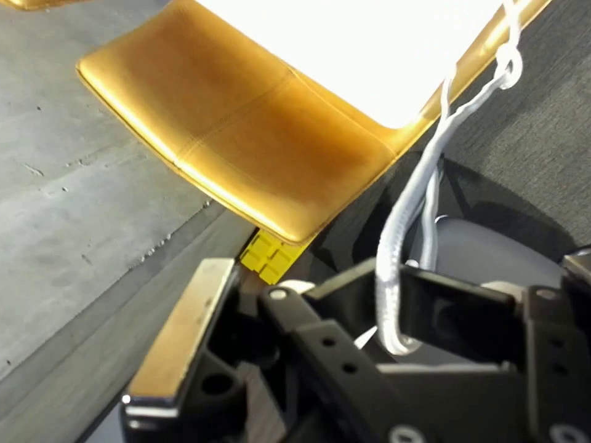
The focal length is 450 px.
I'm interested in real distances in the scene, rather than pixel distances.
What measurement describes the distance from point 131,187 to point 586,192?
127.1cm

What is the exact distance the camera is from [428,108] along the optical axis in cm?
51.6

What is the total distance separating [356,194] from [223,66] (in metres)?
0.27

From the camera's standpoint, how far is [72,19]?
0.80m

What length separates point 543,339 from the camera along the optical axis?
0.09 meters

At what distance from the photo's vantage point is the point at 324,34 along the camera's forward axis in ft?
1.71

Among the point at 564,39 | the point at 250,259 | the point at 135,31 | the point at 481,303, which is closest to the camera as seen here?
the point at 481,303

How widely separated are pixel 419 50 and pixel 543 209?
107.7 centimetres

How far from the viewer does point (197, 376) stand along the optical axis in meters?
0.09

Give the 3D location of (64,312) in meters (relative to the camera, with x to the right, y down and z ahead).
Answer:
(-0.231, 0.091, 0.455)

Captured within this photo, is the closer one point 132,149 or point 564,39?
point 132,149

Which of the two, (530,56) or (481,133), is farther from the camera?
(481,133)

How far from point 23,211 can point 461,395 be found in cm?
53.8

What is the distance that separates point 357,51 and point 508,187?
40.67 inches

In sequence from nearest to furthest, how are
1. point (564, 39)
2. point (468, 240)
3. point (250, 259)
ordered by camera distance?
point (468, 240) → point (564, 39) → point (250, 259)

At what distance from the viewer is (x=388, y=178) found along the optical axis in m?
1.49

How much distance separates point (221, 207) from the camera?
2.251ft

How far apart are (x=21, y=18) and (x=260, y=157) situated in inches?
19.42

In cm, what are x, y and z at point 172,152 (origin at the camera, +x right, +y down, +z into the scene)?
(-14.6, -8.2, 54.0)

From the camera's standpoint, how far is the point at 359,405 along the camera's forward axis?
0.07 m

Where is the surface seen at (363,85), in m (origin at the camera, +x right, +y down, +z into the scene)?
(0.080, -0.160, 0.529)

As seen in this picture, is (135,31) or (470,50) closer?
(470,50)

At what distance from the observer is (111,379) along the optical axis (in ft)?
2.66
